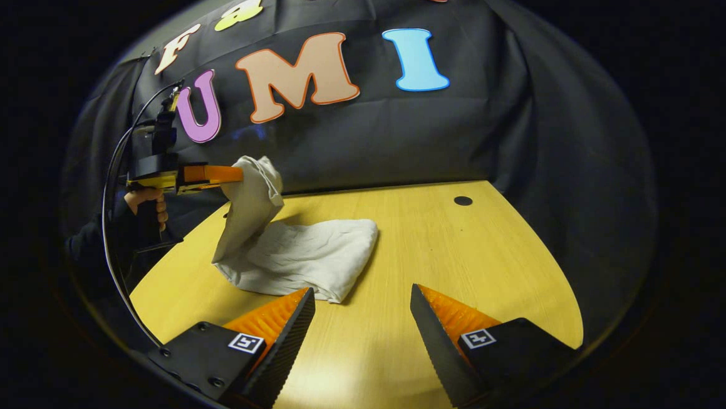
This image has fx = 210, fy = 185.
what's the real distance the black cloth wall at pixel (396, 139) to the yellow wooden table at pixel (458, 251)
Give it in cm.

41.9 centimeters.

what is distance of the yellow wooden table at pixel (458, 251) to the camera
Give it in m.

0.370 meters.

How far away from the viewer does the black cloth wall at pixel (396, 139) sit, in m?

0.596 meters.

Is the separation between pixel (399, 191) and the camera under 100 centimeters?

Yes.

